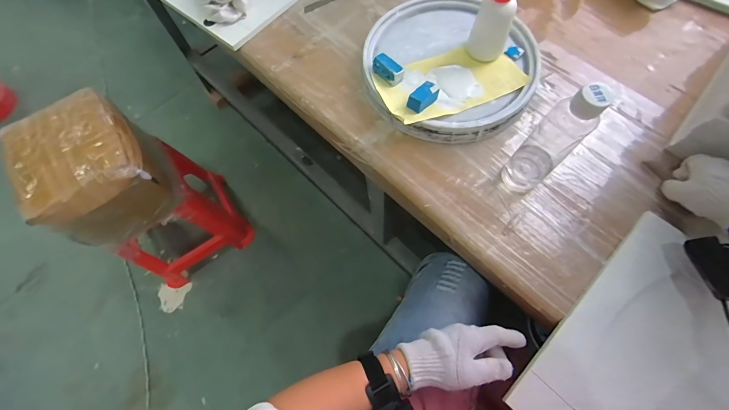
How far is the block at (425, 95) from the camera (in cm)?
50.7
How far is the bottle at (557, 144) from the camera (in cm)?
40.8
